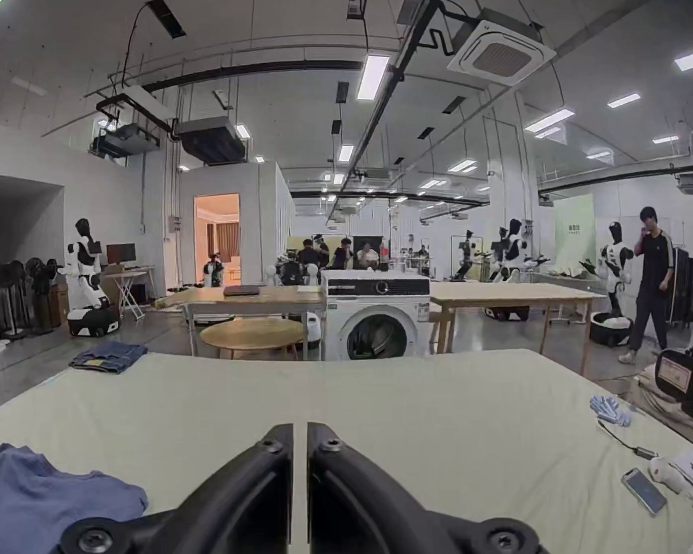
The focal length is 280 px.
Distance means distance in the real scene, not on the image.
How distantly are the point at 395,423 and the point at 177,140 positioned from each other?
630.2 cm

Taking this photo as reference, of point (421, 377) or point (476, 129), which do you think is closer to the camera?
point (421, 377)

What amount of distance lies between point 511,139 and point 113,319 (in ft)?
28.274

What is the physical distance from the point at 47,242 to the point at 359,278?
16.938 ft

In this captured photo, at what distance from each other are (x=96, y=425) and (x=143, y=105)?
4579mm

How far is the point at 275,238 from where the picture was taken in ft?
20.411

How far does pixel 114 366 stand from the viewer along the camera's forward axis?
2.374 ft

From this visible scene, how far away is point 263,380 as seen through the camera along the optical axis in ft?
2.815

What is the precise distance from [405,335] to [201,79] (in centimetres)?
425.8

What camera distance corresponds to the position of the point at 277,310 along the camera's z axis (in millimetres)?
1495

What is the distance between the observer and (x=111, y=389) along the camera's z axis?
0.608m

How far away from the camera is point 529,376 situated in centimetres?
89.0

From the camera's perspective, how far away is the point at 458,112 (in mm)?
7103

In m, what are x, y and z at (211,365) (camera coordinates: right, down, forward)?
(-0.490, 0.327, 0.929)

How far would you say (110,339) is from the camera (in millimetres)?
2517

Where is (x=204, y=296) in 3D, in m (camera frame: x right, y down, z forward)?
(-0.837, 0.111, 1.540)

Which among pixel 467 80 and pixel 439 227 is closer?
pixel 467 80

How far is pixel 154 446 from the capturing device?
0.433m

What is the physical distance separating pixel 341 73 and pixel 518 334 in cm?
620.2

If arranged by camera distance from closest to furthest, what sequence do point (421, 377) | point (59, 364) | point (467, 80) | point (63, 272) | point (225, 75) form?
point (421, 377)
point (59, 364)
point (63, 272)
point (225, 75)
point (467, 80)

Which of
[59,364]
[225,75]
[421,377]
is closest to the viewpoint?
[421,377]

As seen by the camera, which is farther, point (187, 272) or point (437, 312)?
point (187, 272)

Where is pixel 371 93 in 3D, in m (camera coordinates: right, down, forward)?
(0.489, -2.811, 3.849)
